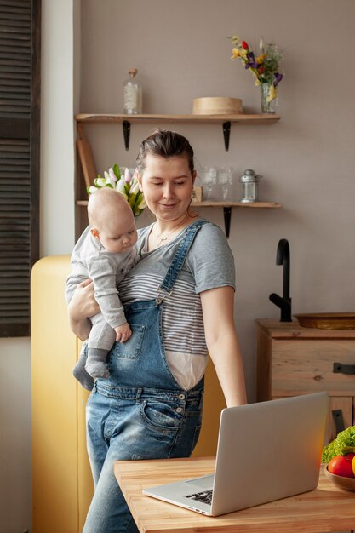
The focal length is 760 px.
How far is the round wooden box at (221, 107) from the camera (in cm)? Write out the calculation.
Endpoints: (192, 106), (242, 106)
Real span ~ 24.1 cm
Apparent span = 242 - 192 = 50 px
Distance = focal length * real span / apparent span = 760 * 24.1 / 50 = 366.3 cm
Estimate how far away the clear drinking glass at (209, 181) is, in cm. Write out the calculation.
Endpoints: (208, 167), (208, 200)
Real span ~ 16.6 cm
Apparent span = 200 - 167 = 33 px
Distance = focal length * real span / apparent span = 760 * 16.6 / 33 = 382.3 cm
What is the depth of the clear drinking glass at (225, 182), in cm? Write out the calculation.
Endpoints: (225, 167), (225, 201)
Real span ~ 17.0 cm
Apparent span = 201 - 167 = 34 px
Distance = focal length * real span / apparent span = 760 * 17.0 / 34 = 380.0 cm
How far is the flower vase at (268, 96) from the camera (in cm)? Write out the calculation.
Endpoints: (269, 83), (269, 113)
Real span ~ 14.8 cm
Apparent span = 113 - 83 = 30 px
Distance = focal length * real span / apparent span = 760 * 14.8 / 30 = 374.9 cm
